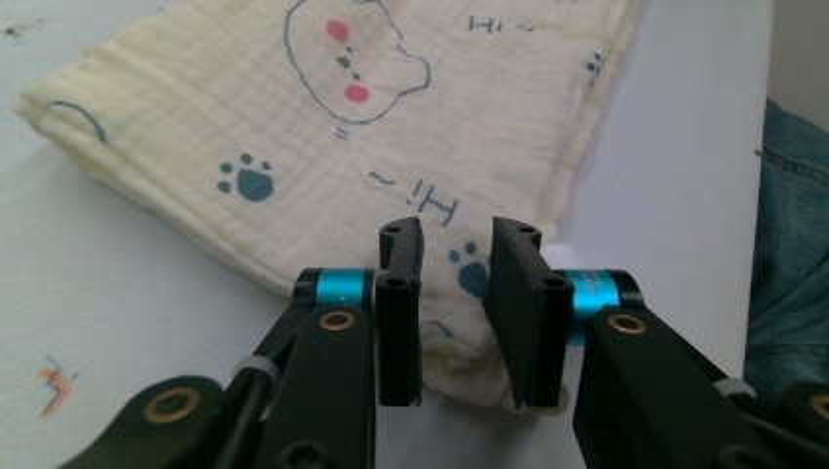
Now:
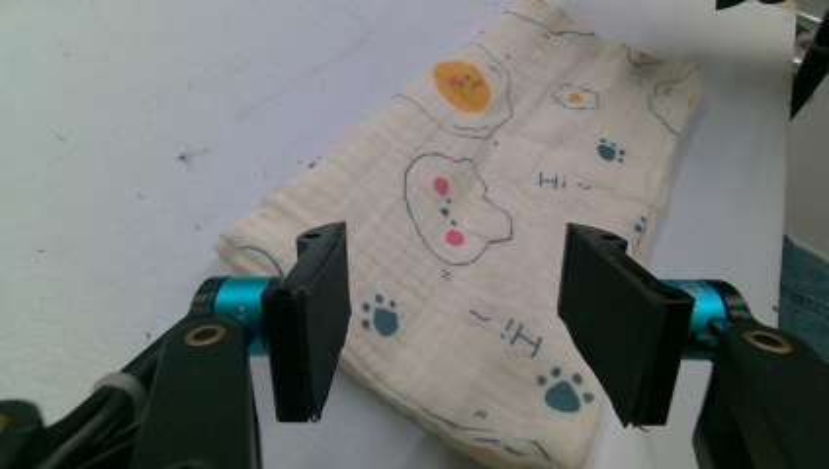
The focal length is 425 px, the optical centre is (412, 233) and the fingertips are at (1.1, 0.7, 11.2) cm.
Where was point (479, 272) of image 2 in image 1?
[385, 129]
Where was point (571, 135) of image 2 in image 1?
out of view
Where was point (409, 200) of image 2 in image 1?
[292, 45]
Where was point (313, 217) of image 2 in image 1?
[155, 66]
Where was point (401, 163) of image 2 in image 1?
[284, 4]
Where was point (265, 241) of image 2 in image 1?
[78, 94]
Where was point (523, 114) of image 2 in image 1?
out of view
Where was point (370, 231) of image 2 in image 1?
[235, 81]
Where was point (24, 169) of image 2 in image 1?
out of view
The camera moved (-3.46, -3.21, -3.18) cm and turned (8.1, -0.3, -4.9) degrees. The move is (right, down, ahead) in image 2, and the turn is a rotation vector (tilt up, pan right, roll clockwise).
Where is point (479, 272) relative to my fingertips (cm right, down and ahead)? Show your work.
Match in image 1: (385, 129)
Lens distortion: small
Without the rotation = (385, 129) rotated by (-8.1, 0.3, 4.9) degrees = (394, 189)
Parallax in x = 394 - 479 = -85 px
Pixels from centre = 394 - 412 = -18 px
Depth = (focal length * move right - pixels from centre * move ahead) / parallax = (425 * (-3.46) - (-18) * (-3.18)) / (-85) = (-1470.5 - 57.24) / (-85) = -1527.74 / (-85) = 18.0 cm
Right of the camera = (x - centre x) * depth / focal length = (479 - 412) * 18.0 / 425 = 2.8 cm
Down from the camera = (y - centre y) * depth / focal length = (272 - 233) * 18.0 / 425 = 1.7 cm
From the fingertips = (right, down, depth) - fingertips = (2.8, 1.7, 18.0) - (1.1, 0.7, 11.2) = (1.7, 1.0, 6.8) cm
Would closing now pinch that exact spot? no
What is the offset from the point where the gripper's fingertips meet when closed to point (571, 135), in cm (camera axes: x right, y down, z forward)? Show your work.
Match in image 1: out of view, so can't triangulate
Depth by eye ~ 24.4 cm
Right of the camera = (x - centre x) * depth / focal length = (571 - 412) * 24.4 / 425 = 9.1 cm
Down from the camera = (y - centre y) * depth / focal length = (135 - 233) * 24.4 / 425 = -5.6 cm
From the fingertips = (right, down, depth) - fingertips = (9.1, -5.6, 24.4) - (1.1, 0.7, 11.2) = (8.0, -6.3, 13.2) cm
Would closing now pinch that exact spot? no
